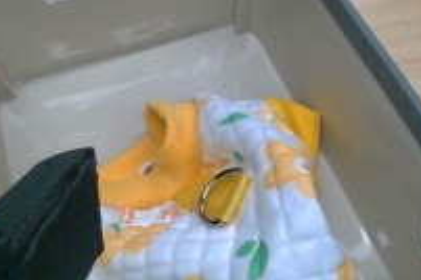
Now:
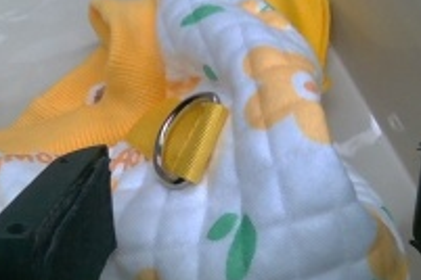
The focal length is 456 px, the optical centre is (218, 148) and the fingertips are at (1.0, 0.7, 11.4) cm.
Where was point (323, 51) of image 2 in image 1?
[314, 151]
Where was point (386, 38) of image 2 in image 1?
[358, 146]
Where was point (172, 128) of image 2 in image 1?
[212, 189]
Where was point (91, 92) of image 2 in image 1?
[142, 167]
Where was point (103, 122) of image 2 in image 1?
[153, 187]
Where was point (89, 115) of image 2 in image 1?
[140, 183]
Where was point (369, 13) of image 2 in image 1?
[347, 128]
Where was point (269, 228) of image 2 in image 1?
[277, 248]
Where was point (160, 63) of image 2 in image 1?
[199, 149]
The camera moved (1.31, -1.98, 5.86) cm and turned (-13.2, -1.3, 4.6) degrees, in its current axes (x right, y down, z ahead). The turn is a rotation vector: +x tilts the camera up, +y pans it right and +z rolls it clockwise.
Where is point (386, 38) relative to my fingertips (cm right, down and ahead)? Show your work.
Same point in image 1: (358, 146)
Lens distortion: small
With the camera's turn undone = (358, 146) rotated by (13.2, 1.3, -4.6) degrees = (369, 26)
Parallax in x = 369 - 386 = -17 px
Pixels from centre = 369 - 218 = 151 px
Depth = (focal length * move right - pixels from centre * move ahead) / parallax = (456 * 1.31 - 151 * 5.86) / (-17) = (597.36 - 884.86) / (-17) = -287.5 / (-17) = 16.9 cm
Right of the camera = (x - centre x) * depth / focal length = (386 - 218) * 16.9 / 456 = 6.2 cm
Down from the camera = (y - centre y) * depth / focal length = (38 - 148) * 16.9 / 456 = -4.1 cm
Offset = (right, down, depth) - fingertips = (6.2, -4.1, 16.9) - (1.0, 0.7, 11.4) = (5.2, -4.8, 5.5) cm
Is that point where the fingertips would close? no
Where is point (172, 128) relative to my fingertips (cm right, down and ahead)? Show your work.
Same point in image 1: (212, 189)
Lens distortion: small
With the camera's turn undone = (212, 189) rotated by (13.2, 1.3, -4.6) degrees = (221, 83)
Parallax in x = 221 - 172 = 49 px
Pixels from centre = 221 - 218 = 3 px
Depth = (focal length * move right - pixels from centre * move ahead) / parallax = (456 * 1.31 - 3 * 5.86) / 49 = (597.36 - 17.58) / 49 = 579.78 / 49 = 11.8 cm
Right of the camera = (x - centre x) * depth / focal length = (172 - 218) * 11.8 / 456 = -1.2 cm
Down from the camera = (y - centre y) * depth / focal length = (128 - 148) * 11.8 / 456 = -0.5 cm
Offset = (right, down, depth) - fingertips = (-1.2, -0.5, 11.8) - (1.0, 0.7, 11.4) = (-2.2, -1.2, 0.4) cm
Is that point where the fingertips would close? maybe
